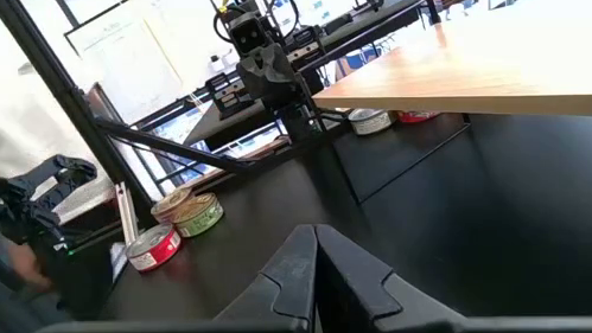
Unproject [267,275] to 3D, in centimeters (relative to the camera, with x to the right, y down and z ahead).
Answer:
(-0.5, 2.1, 7.3)

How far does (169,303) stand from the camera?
0.468 meters

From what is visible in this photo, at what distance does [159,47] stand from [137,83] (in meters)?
0.448

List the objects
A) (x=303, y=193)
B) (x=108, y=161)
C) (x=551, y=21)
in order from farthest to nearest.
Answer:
1. (x=108, y=161)
2. (x=303, y=193)
3. (x=551, y=21)

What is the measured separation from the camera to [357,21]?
44.91 inches

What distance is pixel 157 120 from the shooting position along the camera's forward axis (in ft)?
12.629

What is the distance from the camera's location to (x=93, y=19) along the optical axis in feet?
11.689

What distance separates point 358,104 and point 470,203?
157 millimetres

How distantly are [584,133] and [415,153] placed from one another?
187mm

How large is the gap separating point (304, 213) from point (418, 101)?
0.913ft

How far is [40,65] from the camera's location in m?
0.618

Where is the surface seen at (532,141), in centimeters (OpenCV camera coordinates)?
(26.3, -2.8, 43.8)

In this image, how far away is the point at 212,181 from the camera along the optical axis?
811 millimetres

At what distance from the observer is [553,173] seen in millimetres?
373

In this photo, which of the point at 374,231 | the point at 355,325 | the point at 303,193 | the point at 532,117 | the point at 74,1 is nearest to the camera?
the point at 355,325

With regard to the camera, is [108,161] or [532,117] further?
[108,161]

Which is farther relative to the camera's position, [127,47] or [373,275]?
[127,47]

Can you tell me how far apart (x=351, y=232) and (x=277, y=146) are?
40.6 centimetres

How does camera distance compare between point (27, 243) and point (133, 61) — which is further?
point (133, 61)

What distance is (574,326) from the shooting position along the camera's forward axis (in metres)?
0.035

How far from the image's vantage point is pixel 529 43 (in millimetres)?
267

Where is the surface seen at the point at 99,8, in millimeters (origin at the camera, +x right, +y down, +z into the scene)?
(-1845, -1477, 3547)

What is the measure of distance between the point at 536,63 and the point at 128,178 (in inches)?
27.99
